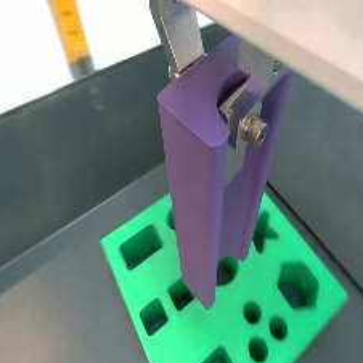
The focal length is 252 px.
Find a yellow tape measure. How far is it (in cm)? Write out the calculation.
Location: (64, 32)
Edges: (62, 40), (83, 34)
Apparent size = √((83 − 62)² + (40 − 34)²) = 22 px
Actual size ≈ 3.1 cm
Distance = focal length × actual size ÷ apparent size = 252 × 3.1 ÷ 22 = 35.5 cm
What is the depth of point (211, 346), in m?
0.278
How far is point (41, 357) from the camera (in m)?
0.316
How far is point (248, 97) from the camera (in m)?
0.115
